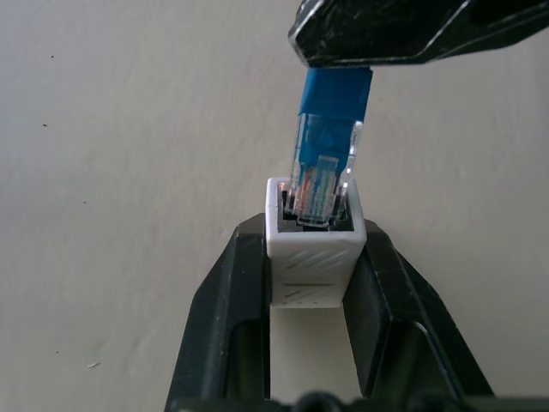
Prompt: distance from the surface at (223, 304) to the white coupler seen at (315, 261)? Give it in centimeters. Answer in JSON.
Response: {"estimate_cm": 2.3}

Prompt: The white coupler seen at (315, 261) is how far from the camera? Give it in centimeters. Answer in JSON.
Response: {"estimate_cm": 7.6}

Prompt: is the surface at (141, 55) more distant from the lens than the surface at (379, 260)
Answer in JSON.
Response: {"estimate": true}

